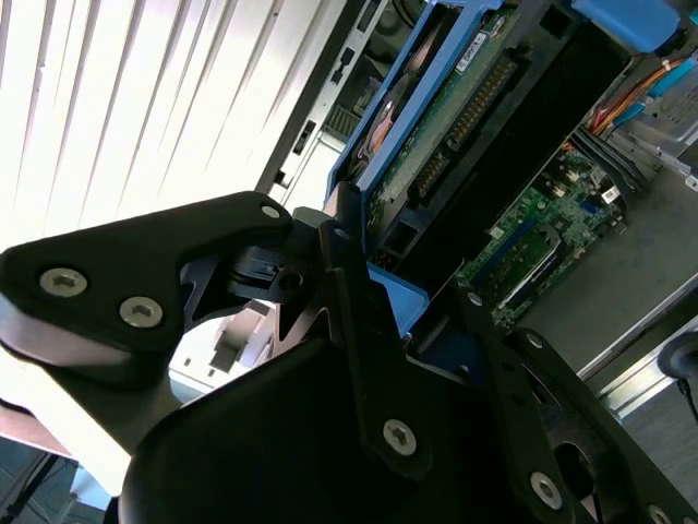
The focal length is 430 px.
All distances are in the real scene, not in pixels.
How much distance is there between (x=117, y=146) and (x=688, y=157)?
0.550 meters

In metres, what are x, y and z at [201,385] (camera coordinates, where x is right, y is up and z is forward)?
(-0.234, -0.201, 0.684)

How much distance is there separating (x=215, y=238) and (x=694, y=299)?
1.963ft

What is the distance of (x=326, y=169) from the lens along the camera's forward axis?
325 mm

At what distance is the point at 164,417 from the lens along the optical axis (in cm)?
6.4

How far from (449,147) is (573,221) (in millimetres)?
421

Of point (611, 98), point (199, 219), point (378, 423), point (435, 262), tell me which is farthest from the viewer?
point (611, 98)

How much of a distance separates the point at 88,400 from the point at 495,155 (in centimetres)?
10.9

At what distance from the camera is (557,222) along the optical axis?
48.1cm

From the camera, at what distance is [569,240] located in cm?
49.1

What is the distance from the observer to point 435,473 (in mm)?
70

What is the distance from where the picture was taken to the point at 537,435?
8.2cm

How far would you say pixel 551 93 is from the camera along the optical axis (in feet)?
0.362

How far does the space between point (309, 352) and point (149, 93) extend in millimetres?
475

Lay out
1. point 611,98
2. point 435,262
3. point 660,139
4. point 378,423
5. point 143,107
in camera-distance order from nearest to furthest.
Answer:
1. point 378,423
2. point 435,262
3. point 660,139
4. point 611,98
5. point 143,107

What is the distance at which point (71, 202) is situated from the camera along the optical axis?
538 millimetres

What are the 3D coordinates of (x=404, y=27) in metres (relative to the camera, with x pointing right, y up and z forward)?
(0.053, 0.218, 0.404)

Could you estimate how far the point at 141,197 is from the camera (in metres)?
0.526

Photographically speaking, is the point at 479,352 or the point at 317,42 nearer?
the point at 479,352

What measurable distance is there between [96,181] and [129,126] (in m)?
0.091

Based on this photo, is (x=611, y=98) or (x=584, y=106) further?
(x=611, y=98)

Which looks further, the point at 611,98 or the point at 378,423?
the point at 611,98

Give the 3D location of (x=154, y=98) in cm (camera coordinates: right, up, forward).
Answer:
(-21.0, 17.4, 46.5)
